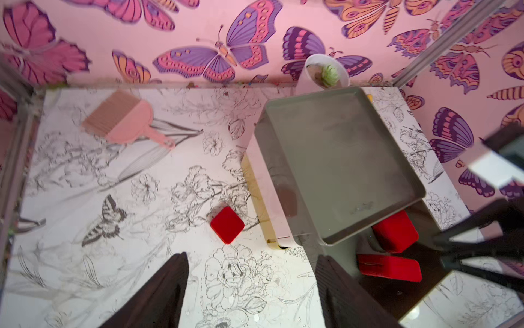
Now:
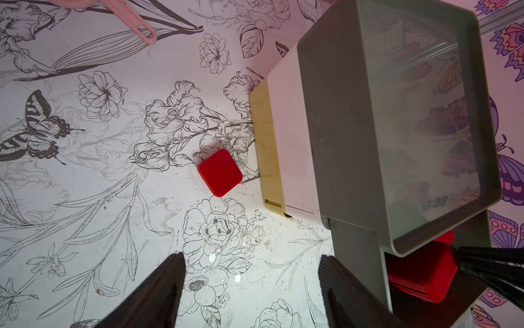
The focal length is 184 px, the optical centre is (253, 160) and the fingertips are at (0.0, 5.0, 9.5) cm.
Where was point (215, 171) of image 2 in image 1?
[222, 224]
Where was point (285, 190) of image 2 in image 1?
[273, 227]
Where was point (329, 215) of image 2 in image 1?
[296, 233]
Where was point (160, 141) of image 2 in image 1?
[182, 210]
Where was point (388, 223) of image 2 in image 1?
[316, 225]
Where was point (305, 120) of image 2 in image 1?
[268, 173]
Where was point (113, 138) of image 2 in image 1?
[152, 214]
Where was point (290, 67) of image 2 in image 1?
[254, 144]
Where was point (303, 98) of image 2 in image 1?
[263, 160]
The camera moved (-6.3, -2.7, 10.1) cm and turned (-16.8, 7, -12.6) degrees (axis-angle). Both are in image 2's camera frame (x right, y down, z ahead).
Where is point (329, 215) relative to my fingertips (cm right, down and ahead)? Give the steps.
In image 1: (296, 233)
Lens distortion: small
Without the rotation = (296, 233) rotated by (16.8, -7, 12.6) degrees = (261, 180)
Disparity in x = 261 − 329 = -68 px
Pixels from centre = 261 − 253 = 8 px
Depth = (focal length × move right − pixels from centre × move ahead) ÷ disparity = (184 × (-6.3) − 8 × 10.1) ÷ (-68) = (-1159.2 − 80.8) ÷ (-68) = -1240 ÷ (-68) = 18.2 cm
Right of the camera ≈ 7.5 cm
Down from the camera ≈ 5.0 cm
From the fingertips = (right, down, depth) − fingertips = (7.5, 5.0, 18.2) − (0.0, 5.0, 9.5) = (7.5, 0.0, 8.7) cm
Between the fingers? no
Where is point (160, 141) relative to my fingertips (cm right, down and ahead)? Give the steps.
In image 1: (182, 210)
Lens distortion: small
Without the rotation = (182, 210) rotated by (16.8, -7, 12.6) degrees = (153, 137)
Disparity in x = 153 − 160 = -7 px, too small to triangulate
Depth ≈ 27.5 cm
Right of the camera = (x − centre x) × depth ÷ focal length = (160 − 253) × 27.5 ÷ 184 = -13.9 cm
Down from the camera = (y − centre y) × depth ÷ focal length = (141 − 160) × 27.5 ÷ 184 = -2.8 cm
From the fingertips = (right, down, depth) − fingertips = (-13.9, -2.8, 27.5) − (0.0, 5.0, 9.5) = (-13.9, -7.8, 18.0) cm
Between the fingers? no
